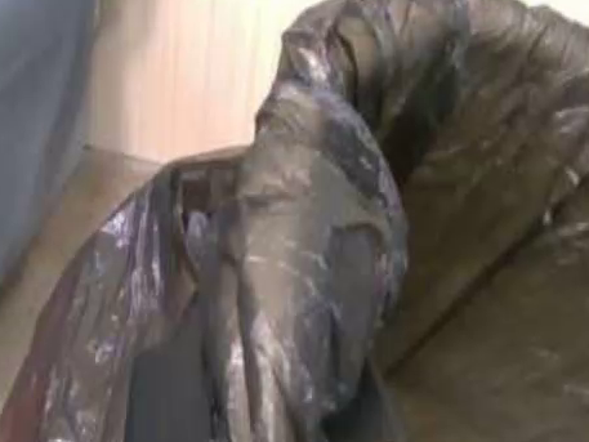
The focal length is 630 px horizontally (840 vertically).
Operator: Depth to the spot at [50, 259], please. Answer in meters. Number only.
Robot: 0.798
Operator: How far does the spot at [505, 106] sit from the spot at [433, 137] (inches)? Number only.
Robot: 1.0
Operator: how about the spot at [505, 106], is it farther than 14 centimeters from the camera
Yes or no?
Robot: Yes.
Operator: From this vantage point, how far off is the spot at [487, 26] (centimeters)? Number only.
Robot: 21.5
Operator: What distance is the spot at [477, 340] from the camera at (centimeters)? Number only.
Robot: 23.4
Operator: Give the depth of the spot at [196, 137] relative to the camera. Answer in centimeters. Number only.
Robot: 98.3
